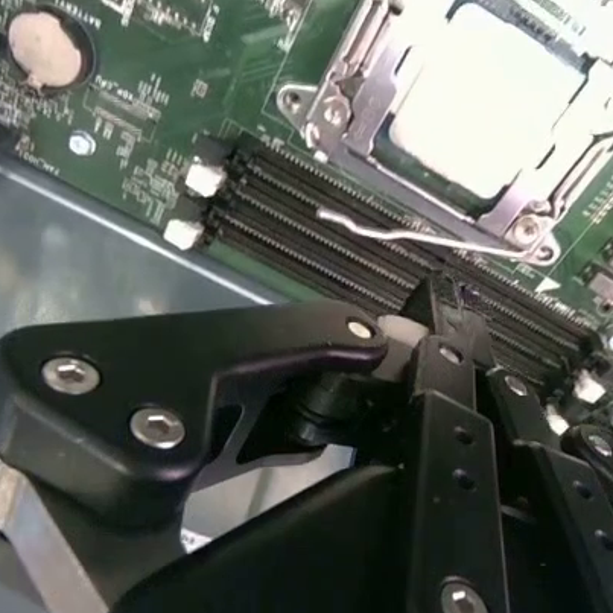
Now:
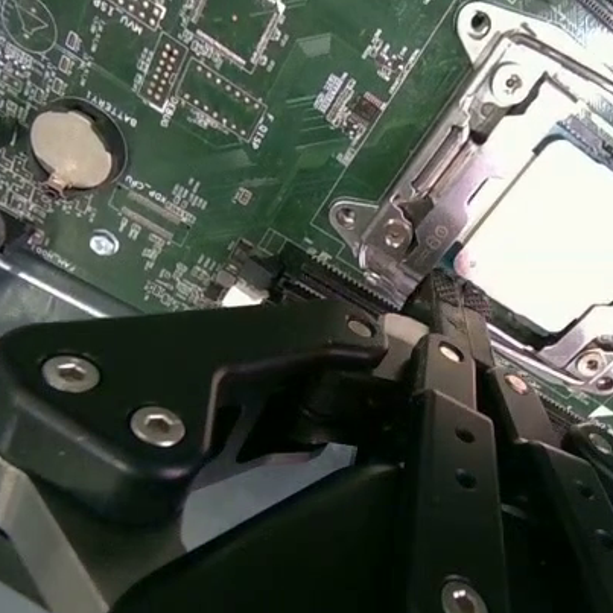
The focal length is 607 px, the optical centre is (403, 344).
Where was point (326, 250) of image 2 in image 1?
[278, 136]
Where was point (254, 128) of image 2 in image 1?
[203, 21]
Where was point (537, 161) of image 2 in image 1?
[451, 26]
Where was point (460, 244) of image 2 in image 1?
[392, 114]
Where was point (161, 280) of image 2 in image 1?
[136, 178]
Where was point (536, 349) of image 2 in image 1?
[474, 218]
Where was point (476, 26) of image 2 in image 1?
out of view
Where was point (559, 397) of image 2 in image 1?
[505, 271]
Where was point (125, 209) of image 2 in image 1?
[98, 109]
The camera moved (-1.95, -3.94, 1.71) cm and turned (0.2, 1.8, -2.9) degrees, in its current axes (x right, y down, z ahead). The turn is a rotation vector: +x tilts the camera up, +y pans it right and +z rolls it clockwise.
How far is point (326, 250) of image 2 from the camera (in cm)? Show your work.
Match in image 1: (278, 136)
Lens distortion: small
Without the rotation = (278, 136) rotated by (-0.2, -1.8, 2.9) degrees = (269, 130)
Shift in y = 130 - 250 = -120 px
Pixels from centre = 130 - 344 = -214 px
Depth = (focal length · move down - pixels from centre · move ahead) / shift = (607 · (-3.94) - (-214) · 1.71) / (-120) = (-2391.58 - (-365.94)) / (-120) = -2025.64 / (-120) = 16.9 cm
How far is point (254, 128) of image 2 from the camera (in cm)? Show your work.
Match in image 1: (203, 21)
Lens distortion: small
Without the rotation = (203, 21) rotated by (-0.2, -1.8, 2.9) degrees = (199, 10)
Shift in y = 10 - 128 = -118 px
Pixels from centre = 10 - 344 = -334 px
Depth = (focal length · move down - pixels from centre · move ahead) / shift = (607 · (-3.94) - (-334) · 1.71) / (-118) = (-2391.58 - (-571.14)) / (-118) = -1820.44 / (-118) = 15.4 cm
